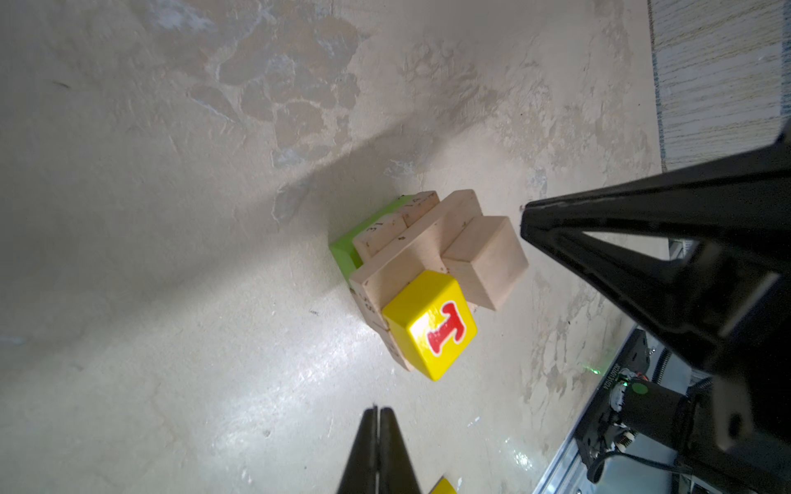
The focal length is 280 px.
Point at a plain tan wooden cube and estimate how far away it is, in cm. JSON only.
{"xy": [484, 259], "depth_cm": 12.0}
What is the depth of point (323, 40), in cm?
15.6
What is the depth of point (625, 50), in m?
0.341
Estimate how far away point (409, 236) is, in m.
0.130
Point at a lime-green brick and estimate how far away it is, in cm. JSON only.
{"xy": [347, 258], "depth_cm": 14.7}
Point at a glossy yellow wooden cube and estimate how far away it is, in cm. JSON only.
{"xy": [427, 314], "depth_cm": 10.7}
